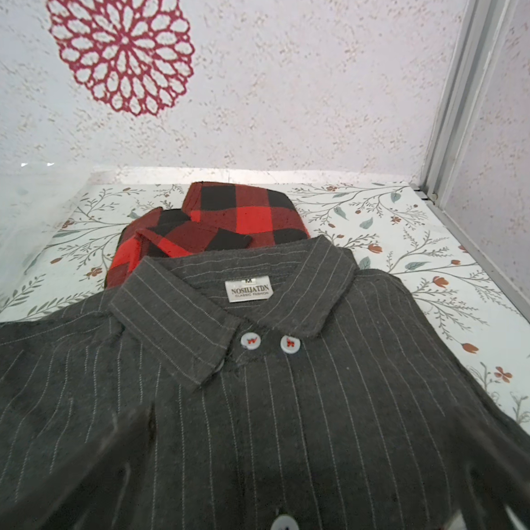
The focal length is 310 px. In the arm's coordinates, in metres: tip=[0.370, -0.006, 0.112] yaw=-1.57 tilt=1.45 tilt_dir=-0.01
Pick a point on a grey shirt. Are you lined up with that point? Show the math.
Grey shirt: at (309, 433)
Where the gripper would land, going straight down: (296, 500)
Error right in the picture ≈ 0.005 m
Error up in the picture ≈ 0.022 m
Picture right, in the arm's axes = (cos(yaw), sin(yaw)) = (cos(-1.57), sin(-1.57)) = (0.001, -1.000)
Picture up, in the arm's axes = (-sin(yaw), cos(yaw)) = (1.000, 0.001)
Move = error right × picture right + error up × picture up = 0.005 × (0.001, -1.000) + 0.022 × (1.000, 0.001) = (0.022, -0.005) m
Target = tip + move = (0.370, -0.006) + (0.022, -0.005) = (0.392, -0.011) m
Length of the move = √(0.022² + (-0.005)²) = 0.023 m
Lined up (within 0.02 m)? 0.023 ≥ 0.02, so no
